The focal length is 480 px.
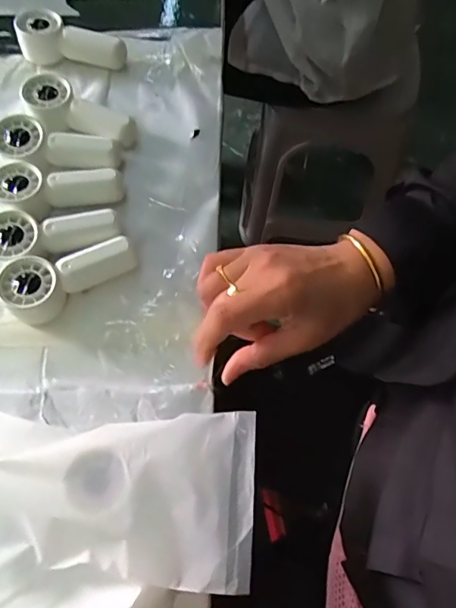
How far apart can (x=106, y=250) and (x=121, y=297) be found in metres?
0.042

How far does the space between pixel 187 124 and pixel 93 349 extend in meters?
0.244

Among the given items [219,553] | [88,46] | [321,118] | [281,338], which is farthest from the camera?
[321,118]

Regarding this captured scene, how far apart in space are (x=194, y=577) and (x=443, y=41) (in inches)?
60.95

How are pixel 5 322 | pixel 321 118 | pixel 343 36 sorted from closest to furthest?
pixel 5 322, pixel 343 36, pixel 321 118

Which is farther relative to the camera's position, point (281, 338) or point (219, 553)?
point (281, 338)

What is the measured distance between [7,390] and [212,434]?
6.66 inches

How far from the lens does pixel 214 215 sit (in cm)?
44.6

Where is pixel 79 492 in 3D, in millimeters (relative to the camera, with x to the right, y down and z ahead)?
(-96, 122, 310)

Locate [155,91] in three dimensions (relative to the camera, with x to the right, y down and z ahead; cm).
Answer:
(-7.5, -22.2, 50.0)

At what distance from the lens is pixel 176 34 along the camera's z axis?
539mm

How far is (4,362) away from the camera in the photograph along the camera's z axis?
15.10 inches

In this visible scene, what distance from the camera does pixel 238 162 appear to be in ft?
4.623

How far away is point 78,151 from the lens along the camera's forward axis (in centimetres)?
43.4

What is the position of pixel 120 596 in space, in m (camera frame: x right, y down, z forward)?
(-0.068, 0.186, 0.304)

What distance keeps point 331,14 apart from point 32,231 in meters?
0.502

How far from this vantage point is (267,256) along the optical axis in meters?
0.334

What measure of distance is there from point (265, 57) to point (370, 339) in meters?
0.508

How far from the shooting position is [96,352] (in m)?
0.387

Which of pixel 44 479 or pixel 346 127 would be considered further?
pixel 346 127

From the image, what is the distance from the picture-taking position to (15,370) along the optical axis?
0.380 meters

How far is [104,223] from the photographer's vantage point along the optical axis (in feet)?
1.327

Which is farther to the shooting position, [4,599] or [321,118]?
[321,118]
